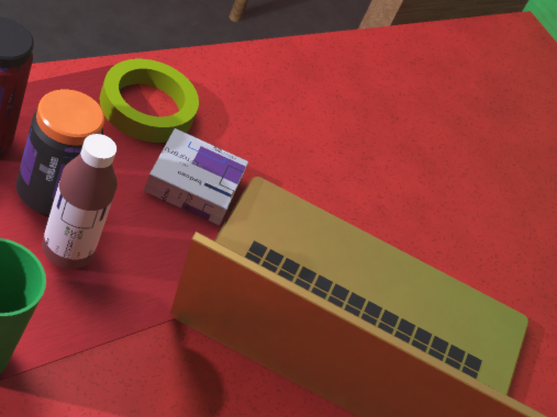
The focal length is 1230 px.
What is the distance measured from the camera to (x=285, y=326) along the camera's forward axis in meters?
1.06

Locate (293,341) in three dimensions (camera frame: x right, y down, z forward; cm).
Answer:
(1.4, 11.8, 108.7)

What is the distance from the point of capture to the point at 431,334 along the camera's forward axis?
49.89 inches

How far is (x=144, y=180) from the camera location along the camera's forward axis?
1.30m

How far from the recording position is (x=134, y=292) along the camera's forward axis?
119.3 cm

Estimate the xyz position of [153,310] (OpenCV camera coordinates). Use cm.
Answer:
(-12.1, 9.8, 118.6)

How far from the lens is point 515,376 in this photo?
128.6 cm

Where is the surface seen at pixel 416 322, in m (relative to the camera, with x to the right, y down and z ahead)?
(0.142, 0.117, 1.273)

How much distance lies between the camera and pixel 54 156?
1.16 m

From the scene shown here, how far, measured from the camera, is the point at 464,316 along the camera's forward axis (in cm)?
130.1

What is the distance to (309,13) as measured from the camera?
2886 mm

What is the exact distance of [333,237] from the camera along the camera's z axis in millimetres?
1316
